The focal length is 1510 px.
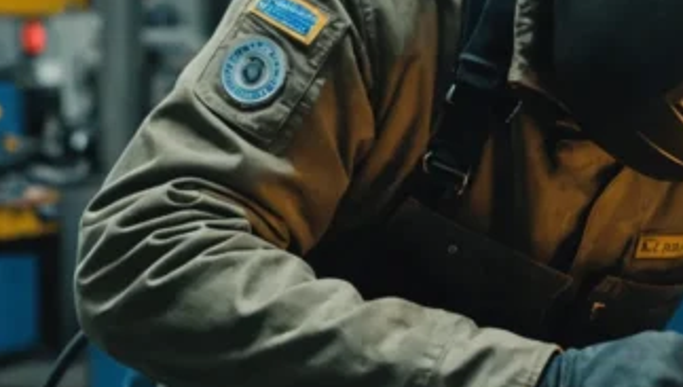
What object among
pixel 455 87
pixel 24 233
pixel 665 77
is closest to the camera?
pixel 665 77

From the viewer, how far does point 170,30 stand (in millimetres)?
7125

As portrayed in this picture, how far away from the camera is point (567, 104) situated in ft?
4.27

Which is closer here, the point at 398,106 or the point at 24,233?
the point at 398,106

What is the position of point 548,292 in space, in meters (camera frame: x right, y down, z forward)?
(0.21, 0.10, 1.49)

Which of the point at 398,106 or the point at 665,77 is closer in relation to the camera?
the point at 665,77

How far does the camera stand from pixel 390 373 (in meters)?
1.18

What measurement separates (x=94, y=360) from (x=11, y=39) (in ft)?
34.1

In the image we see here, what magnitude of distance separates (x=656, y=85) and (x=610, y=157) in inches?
9.9

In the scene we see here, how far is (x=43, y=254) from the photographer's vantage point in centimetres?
577

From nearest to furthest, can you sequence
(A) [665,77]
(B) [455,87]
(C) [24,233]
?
(A) [665,77], (B) [455,87], (C) [24,233]

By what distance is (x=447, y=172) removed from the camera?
1369 mm

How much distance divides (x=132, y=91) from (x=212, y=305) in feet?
11.9

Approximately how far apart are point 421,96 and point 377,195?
110 mm

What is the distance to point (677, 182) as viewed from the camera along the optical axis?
1.43m

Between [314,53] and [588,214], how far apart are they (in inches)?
13.0

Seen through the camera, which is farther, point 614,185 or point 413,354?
point 614,185

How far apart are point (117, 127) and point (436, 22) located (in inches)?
136

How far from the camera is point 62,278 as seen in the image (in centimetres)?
452

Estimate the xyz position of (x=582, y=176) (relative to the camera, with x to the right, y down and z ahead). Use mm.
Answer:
(230, -16, 1427)

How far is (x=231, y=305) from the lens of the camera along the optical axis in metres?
1.21

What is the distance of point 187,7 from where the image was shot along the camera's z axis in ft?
43.5

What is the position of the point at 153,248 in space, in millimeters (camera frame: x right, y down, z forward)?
(-150, 44, 1235)
